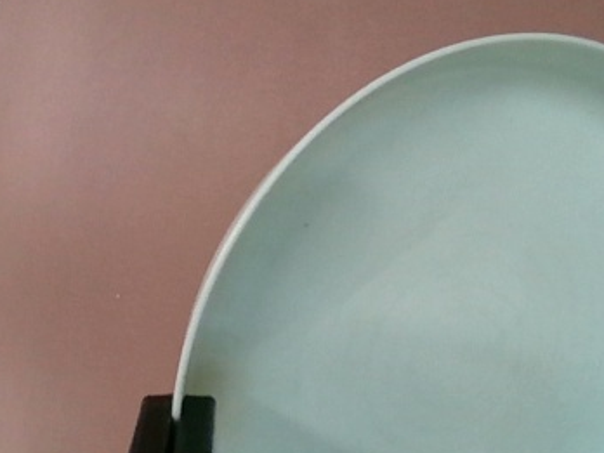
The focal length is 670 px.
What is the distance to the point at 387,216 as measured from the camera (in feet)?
0.530

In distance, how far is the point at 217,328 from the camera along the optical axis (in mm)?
153

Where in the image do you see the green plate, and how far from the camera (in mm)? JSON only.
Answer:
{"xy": [476, 311], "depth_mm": 177}

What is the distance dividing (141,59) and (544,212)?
0.461 m

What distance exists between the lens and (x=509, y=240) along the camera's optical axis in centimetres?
17.4

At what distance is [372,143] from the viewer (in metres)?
0.152

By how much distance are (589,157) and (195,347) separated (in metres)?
0.107

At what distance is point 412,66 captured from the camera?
14.5 centimetres

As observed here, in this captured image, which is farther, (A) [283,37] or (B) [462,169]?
(A) [283,37]

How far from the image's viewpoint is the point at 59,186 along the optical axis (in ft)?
2.170

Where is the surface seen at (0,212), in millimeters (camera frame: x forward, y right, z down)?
(794, -371, -16)

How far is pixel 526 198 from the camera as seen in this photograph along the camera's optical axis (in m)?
0.172

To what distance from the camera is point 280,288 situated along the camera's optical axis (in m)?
0.158

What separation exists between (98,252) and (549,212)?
46.3 centimetres

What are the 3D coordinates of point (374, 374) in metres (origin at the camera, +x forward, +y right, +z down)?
(0.173, 0.017, 0.036)

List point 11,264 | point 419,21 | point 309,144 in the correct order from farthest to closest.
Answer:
point 11,264 > point 419,21 > point 309,144

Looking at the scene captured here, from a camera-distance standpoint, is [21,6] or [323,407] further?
[21,6]

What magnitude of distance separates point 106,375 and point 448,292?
41.4 centimetres
